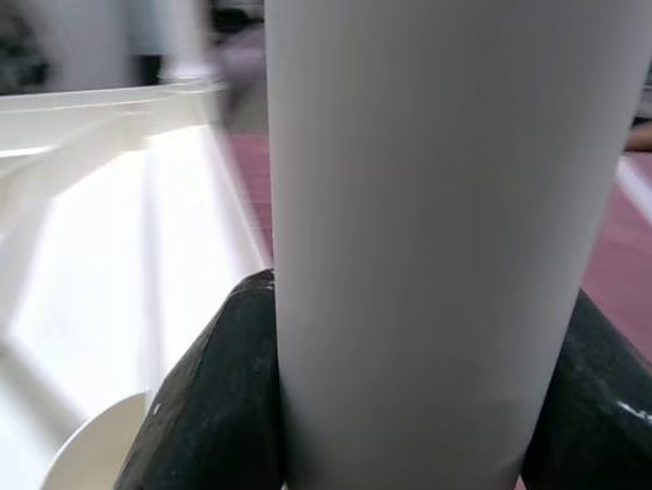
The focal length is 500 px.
In the real scene, pixel (277, 462) and pixel (509, 467) are separated by 1.2 inches, point to point.
The distance between the lens and pixel (474, 305) is 2.1 inches.
The actual distance between pixel (474, 305) and pixel (373, 429) is close to 0.8 inches.
Along the camera's viewing axis, pixel (509, 467) is 2.6 inches out.
A straight line from pixel (199, 344) to pixel (469, 399) would be 1.4 inches long.
The distance between the lens and pixel (277, 462) is 2.7 inches.
Relative to the camera, pixel (469, 399) sits at a depth of 2.2 inches.
